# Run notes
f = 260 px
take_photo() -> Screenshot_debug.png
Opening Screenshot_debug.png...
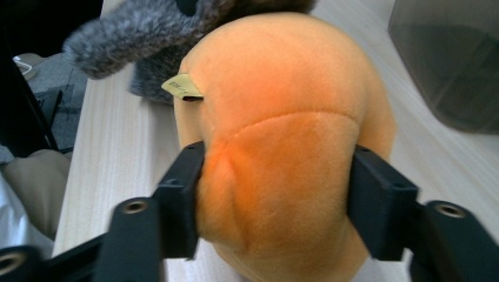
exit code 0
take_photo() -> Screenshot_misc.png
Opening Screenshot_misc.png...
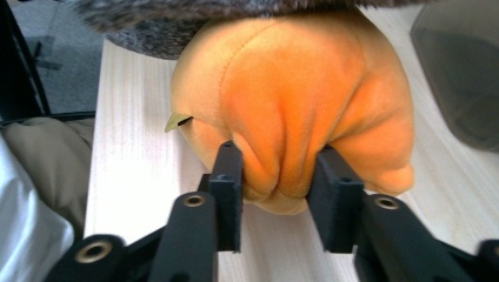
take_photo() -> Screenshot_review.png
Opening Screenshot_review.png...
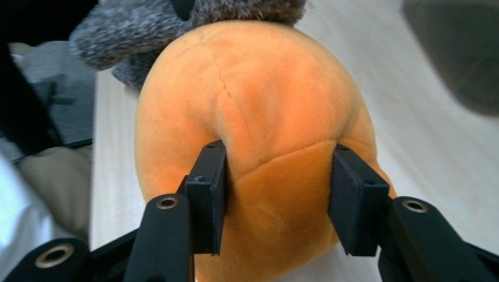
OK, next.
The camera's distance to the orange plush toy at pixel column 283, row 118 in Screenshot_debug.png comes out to 76 millimetres.
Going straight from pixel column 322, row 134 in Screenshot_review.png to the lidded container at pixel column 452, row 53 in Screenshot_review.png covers 226 millimetres.
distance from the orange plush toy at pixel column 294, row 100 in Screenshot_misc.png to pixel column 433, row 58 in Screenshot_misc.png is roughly 278 millimetres
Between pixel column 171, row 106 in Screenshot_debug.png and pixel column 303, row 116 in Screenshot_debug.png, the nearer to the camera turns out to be pixel column 303, row 116 in Screenshot_debug.png.
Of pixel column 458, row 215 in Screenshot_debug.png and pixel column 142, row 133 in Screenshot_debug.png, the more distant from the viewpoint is pixel column 142, row 133 in Screenshot_debug.png.
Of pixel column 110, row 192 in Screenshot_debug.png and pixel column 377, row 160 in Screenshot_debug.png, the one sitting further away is pixel column 110, row 192 in Screenshot_debug.png.
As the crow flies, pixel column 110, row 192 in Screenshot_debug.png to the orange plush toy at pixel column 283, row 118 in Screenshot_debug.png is 159 millimetres.
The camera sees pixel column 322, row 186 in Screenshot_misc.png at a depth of 81 millimetres.
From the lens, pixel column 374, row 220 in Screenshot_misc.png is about 63 millimetres away.
